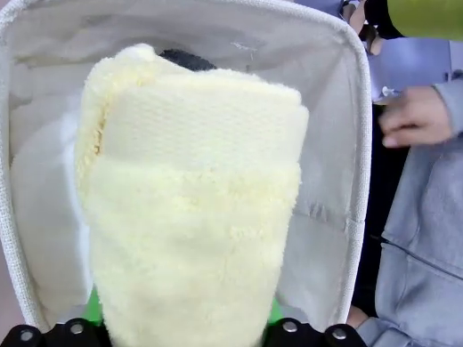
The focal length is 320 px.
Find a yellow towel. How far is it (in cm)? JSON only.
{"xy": [187, 234], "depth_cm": 8.6}
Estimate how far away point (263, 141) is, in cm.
8.3
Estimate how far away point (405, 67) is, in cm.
142.1
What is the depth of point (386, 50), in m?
1.338
